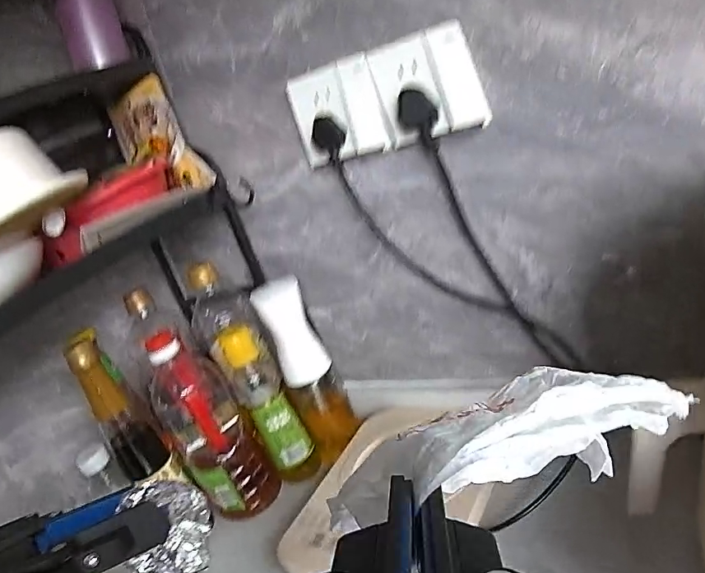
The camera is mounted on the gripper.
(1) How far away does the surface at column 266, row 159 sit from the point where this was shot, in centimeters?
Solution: 50.9 centimeters.
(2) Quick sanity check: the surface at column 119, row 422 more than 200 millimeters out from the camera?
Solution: Yes.
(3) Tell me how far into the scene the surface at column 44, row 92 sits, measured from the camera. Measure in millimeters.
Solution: 390 millimeters.
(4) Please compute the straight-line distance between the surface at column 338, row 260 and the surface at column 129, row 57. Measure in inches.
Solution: 13.0 inches.
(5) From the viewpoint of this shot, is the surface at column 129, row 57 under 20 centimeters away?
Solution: No.
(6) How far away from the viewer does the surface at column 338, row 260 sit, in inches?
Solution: 20.6 inches.
